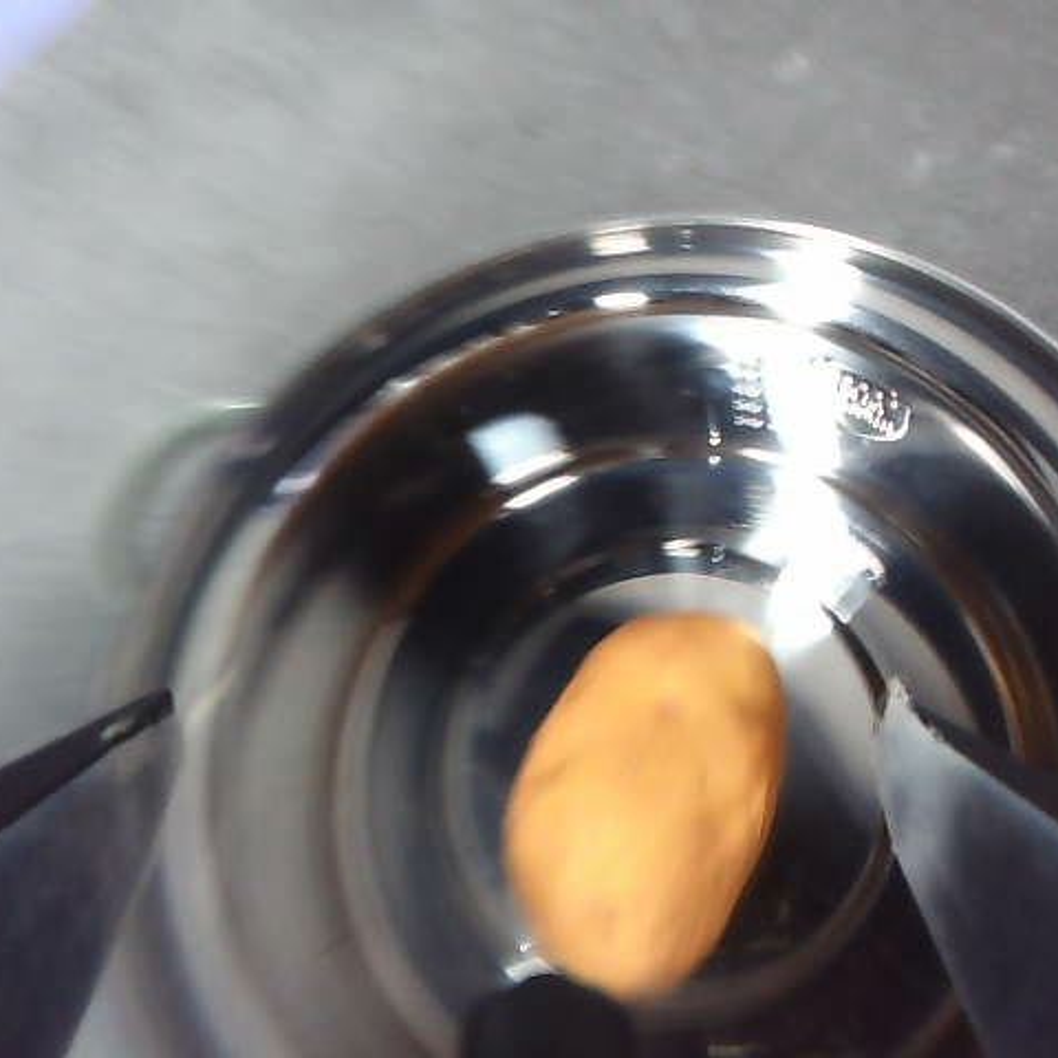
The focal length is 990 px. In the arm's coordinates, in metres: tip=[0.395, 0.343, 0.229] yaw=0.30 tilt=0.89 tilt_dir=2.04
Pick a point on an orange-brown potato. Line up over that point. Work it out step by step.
Orange-brown potato: pixel (651, 801)
Spot straight below the gripper: (621, 859)
Error right in the picture ≈ 0.008 m
Error up in the picture ≈ 0.012 m
Picture right, in the arm's axes = (cos(yaw), sin(yaw)) = (cos(0.30), sin(0.30)) = (0.955, 0.296)
Picture up, in the arm's axes = (-sin(yaw), cos(yaw)) = (-0.296, 0.955)
Move = error right · picture right + error up · picture up = 0.008 · (0.955, 0.296) + 0.012 · (-0.296, 0.955) = (0.004, 0.014) m
Goal = tip + move = (0.395, 0.343) + (0.004, 0.014) = (0.399, 0.357) m
Distance to move = √(0.004² + 0.014²) = 0.015 m
Lined up to begin with (within 0.02 m)? 0.015 < 0.02, so yes
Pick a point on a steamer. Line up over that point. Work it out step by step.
Steamer: pixel (1043, 463)
Spot straight below the gripper: (621, 859)
Error right in the picture ≈ 0.095 m
Error up in the picture ≈ 0.069 m
Picture right, in the arm's axes = (cos(yaw), sin(yaw)) = (cos(0.30), sin(0.30)) = (0.955, 0.296)
Picture up, in the arm's axes = (-sin(yaw), cos(yaw)) = (-0.296, 0.955)
Move = error right · picture right + error up · picture up = 0.095 · (0.955, 0.296) + 0.069 · (-0.296, 0.955) = (0.070, 0.094) m
Goal = tip + move = (0.395, 0.343) + (0.070, 0.094) = (0.465, 0.437) m
Distance to move = √(0.070² + 0.094²) = 0.117 m
Lined up to begin with (within 0.02 m)? 0.117 ≥ 0.02, so no
